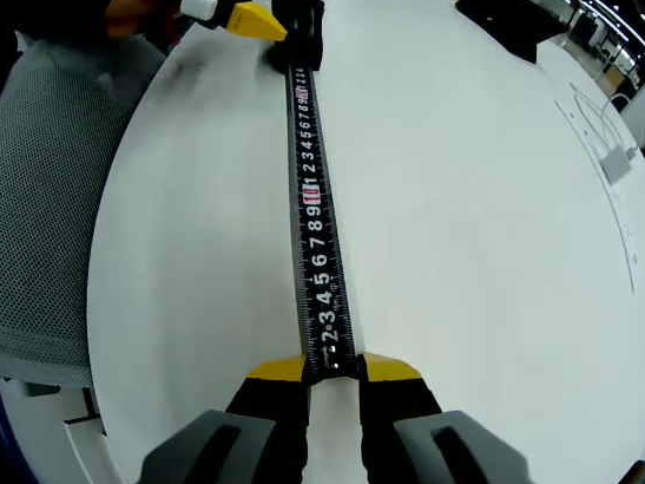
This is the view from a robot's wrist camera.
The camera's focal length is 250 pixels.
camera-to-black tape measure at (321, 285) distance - 123 mm
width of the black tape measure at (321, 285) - 23 mm
